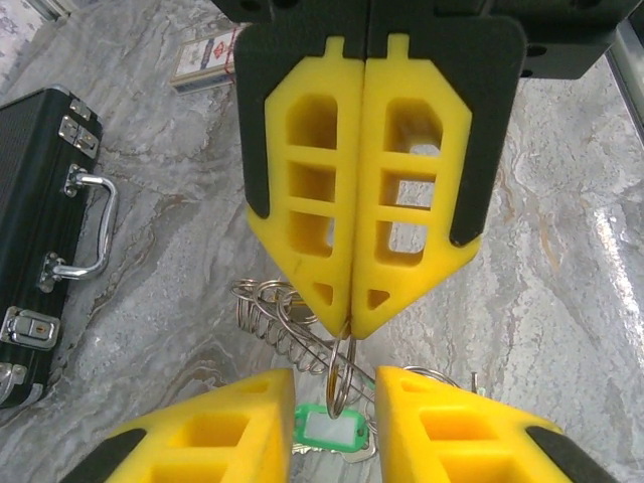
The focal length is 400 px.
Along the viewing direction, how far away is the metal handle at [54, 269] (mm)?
321 millimetres.
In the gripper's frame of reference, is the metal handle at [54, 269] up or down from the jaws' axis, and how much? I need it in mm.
Down 87 millimetres.
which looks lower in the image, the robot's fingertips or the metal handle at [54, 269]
The robot's fingertips.
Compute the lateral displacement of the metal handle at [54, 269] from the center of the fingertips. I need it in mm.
Left 227 millimetres.
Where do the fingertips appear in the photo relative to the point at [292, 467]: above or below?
Above.
